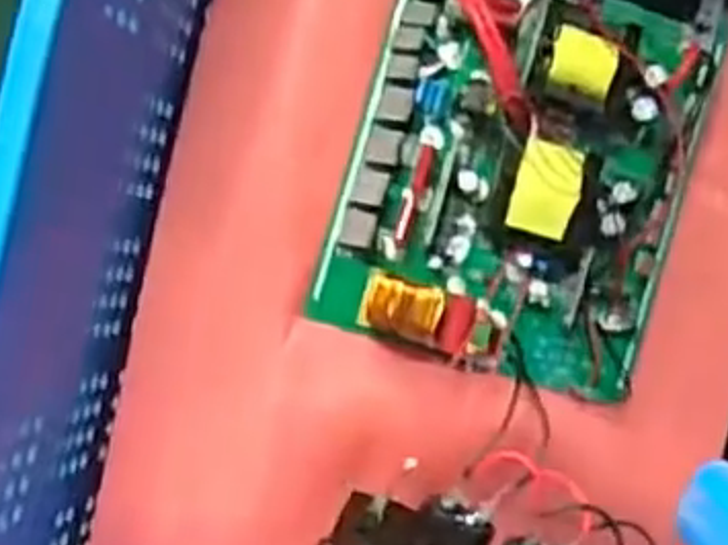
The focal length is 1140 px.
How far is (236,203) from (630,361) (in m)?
0.23

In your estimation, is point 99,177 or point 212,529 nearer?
point 99,177

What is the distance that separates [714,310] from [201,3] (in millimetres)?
328

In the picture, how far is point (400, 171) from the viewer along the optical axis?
2.072ft

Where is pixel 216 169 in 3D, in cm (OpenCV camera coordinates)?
(-7.5, -5.4, 63.1)

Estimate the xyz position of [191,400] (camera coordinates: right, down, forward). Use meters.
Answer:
(-0.090, 0.070, 0.632)

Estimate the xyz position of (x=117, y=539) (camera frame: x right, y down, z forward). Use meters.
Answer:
(-0.130, 0.146, 0.635)

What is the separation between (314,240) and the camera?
2.095ft

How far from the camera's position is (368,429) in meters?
0.64

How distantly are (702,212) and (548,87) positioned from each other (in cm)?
11.5

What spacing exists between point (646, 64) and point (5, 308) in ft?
1.12

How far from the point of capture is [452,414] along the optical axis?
2.084 feet

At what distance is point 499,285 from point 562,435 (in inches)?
3.68

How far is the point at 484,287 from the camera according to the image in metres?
0.64

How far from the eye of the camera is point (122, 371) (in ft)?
2.09

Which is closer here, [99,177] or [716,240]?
[99,177]

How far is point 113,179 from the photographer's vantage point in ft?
1.89

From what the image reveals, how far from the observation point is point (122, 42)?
1.806 feet

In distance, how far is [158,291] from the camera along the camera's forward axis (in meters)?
0.63

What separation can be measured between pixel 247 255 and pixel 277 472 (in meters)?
0.12
